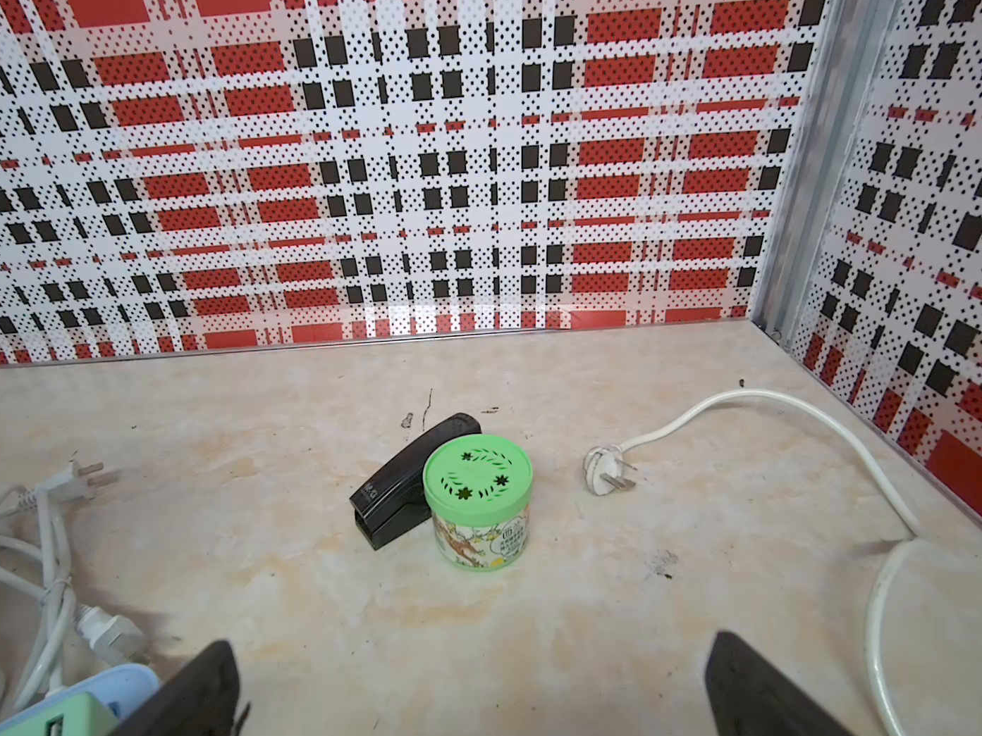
Prompt: How far must the end effector move forward until its tips are level with the green-lidded canister (m)? Roughly is fine. Tell me briefly.
Response: Something like 0.18 m.

Prompt: How far must the end effector move forward until its tips are level with the black stapler (m)? Roughly is fine. Tell me briefly.
Response: Something like 0.18 m.

Prompt: Would you say the black stapler is left or right of the gripper? Answer in a sentence.
Response: The answer is left.

Prompt: If the jaws kept going straight ahead, would they pass within 0.04 m of the green-lidded canister? Return a boolean.
Response: false

